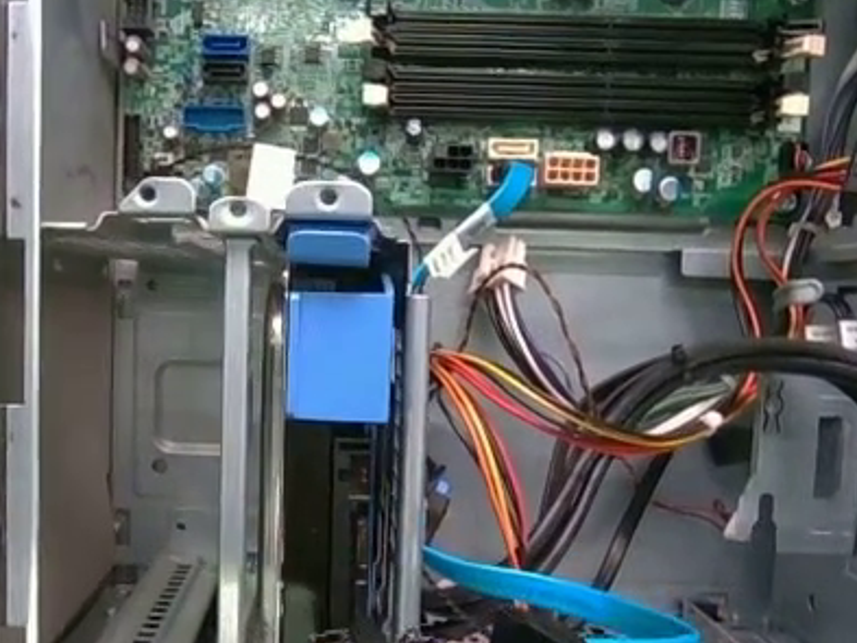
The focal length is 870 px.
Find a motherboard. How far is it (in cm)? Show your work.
Pixel: (421, 11)
Endpoints: (121, 17), (815, 29)
Span in pixels = √((815 − 121)² + (29 − 17)²) = 694 px
Actual span ≈ 23.7 cm
Depth = focal length × actual span ÷ span in pixels = 870 × 23.7 ÷ 694 = 29.7 cm
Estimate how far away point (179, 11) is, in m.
0.306
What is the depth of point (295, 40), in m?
0.305
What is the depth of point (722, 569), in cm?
33.0
